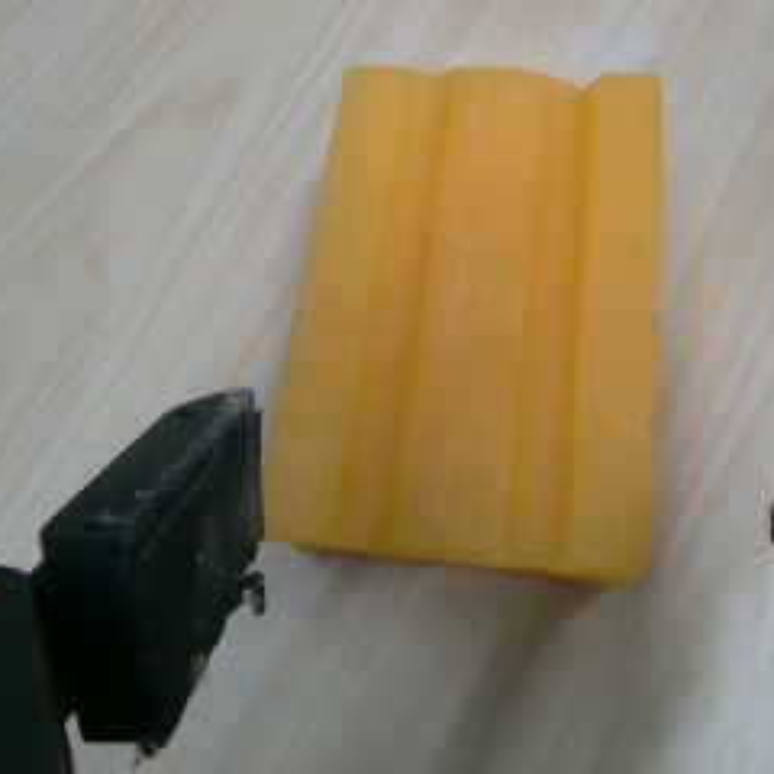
- What's the distance to the orange-yellow ribbed block seen at (466, 440) from the camera position?
- 127mm
- What gripper opening do I need for the orange-yellow ribbed block seen at (466, 440)?
- 68mm
